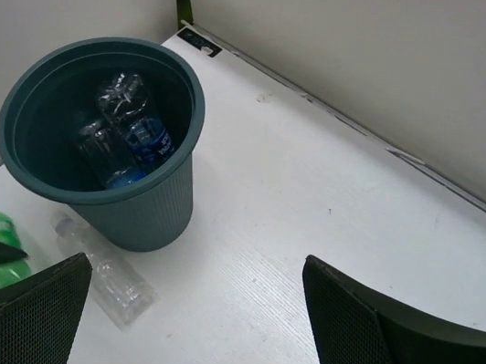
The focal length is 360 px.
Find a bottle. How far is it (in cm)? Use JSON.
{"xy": [123, 98], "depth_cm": 44.8}
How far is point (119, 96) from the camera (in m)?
0.45
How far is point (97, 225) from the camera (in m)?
0.48
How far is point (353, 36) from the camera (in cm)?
55.6
